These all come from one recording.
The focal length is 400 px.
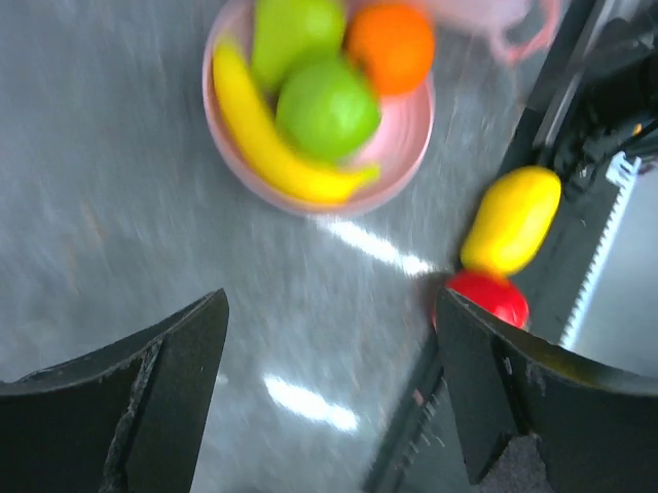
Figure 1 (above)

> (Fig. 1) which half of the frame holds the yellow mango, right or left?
right
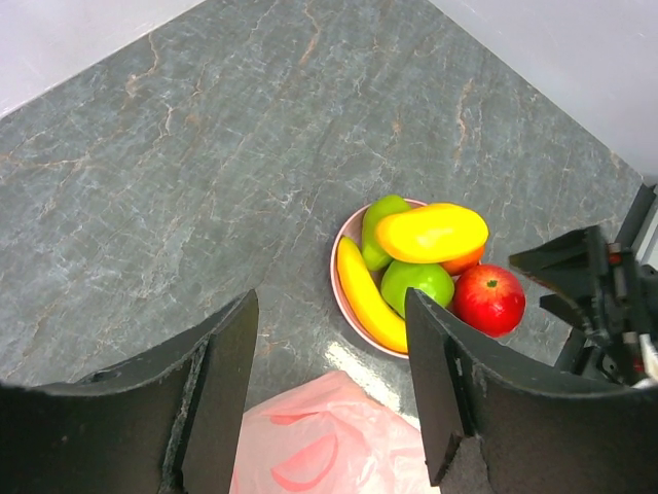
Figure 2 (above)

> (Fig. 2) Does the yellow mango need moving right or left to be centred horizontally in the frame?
left
